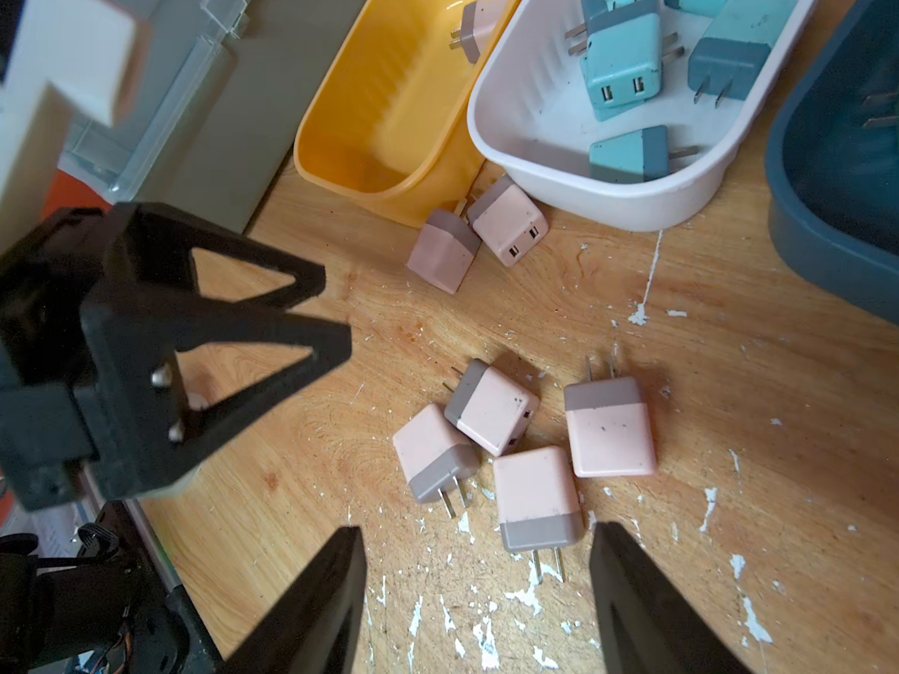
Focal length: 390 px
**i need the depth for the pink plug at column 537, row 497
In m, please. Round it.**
0.21 m

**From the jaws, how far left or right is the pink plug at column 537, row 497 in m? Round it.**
right by 0.03 m

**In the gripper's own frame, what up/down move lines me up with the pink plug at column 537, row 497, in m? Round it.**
down by 0.08 m

